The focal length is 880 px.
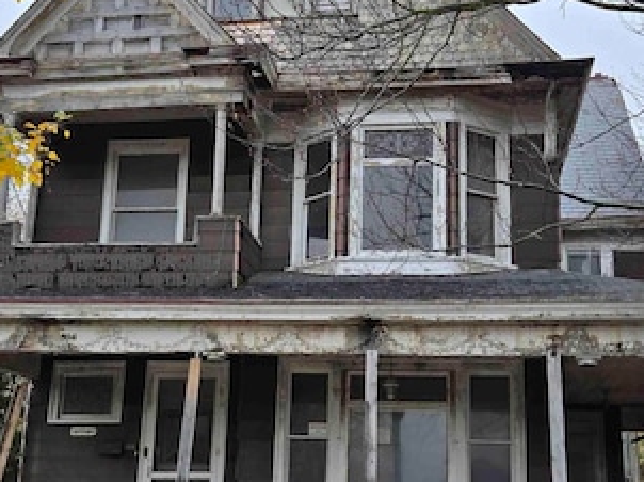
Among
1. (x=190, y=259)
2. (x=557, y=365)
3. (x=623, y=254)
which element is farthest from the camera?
(x=623, y=254)

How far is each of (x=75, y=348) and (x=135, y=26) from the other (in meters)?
4.97

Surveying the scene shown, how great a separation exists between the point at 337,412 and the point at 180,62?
17.0 feet

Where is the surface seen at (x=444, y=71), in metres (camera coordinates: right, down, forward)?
(1.66, -2.29, 12.15)

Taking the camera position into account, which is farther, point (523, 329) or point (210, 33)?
point (210, 33)

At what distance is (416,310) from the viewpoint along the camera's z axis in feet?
31.2

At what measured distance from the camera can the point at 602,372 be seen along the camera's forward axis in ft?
36.2

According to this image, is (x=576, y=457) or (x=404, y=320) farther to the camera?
(x=576, y=457)

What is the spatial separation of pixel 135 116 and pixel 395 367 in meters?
5.21

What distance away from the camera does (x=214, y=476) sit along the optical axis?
1155cm

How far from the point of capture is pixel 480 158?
12.6 metres

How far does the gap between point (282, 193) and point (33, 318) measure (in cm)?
427

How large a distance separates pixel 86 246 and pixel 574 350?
21.0 feet

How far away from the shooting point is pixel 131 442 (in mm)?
11935

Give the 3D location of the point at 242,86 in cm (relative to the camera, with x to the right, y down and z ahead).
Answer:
(-108, -207, 1194)

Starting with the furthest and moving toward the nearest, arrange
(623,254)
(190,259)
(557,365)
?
(623,254)
(190,259)
(557,365)

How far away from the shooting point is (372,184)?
40.9ft

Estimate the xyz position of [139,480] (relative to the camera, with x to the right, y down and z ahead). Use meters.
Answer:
(-2.49, 3.28, 11.76)

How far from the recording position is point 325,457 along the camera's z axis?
11.4 metres

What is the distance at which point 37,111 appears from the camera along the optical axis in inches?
492

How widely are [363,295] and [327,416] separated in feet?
7.65

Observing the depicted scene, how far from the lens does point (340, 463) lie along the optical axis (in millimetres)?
11309
